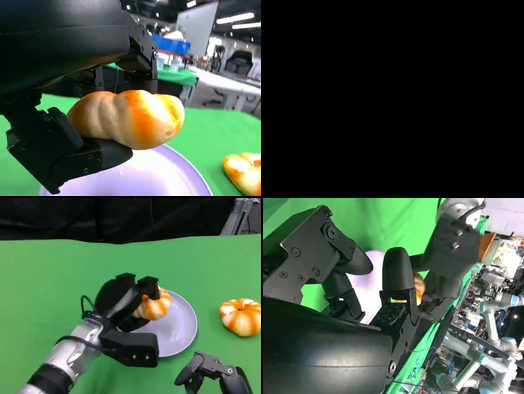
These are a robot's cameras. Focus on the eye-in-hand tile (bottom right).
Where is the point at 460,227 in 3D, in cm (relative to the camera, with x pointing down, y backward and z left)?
(-7.5, -17.6, -7.5)

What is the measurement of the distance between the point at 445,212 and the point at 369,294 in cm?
20.1

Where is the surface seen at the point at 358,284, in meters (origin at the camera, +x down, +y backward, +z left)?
(-0.021, -0.301, 0.066)

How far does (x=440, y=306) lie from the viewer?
0.234 m

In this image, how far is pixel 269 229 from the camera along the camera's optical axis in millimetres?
173

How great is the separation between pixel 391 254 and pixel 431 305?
14.4 centimetres

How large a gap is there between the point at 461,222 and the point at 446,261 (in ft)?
0.158

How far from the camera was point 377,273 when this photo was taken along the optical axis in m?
0.320

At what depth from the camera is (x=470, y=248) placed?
0.563ft

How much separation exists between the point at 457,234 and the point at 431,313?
120mm

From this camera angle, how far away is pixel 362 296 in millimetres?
316

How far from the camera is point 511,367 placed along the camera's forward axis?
3.135 ft

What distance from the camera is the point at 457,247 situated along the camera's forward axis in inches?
6.73

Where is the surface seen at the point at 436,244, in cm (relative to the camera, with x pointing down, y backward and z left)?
(-5.6, -17.5, -4.8)

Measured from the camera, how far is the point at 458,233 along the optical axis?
173 millimetres

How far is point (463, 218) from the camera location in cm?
18.9
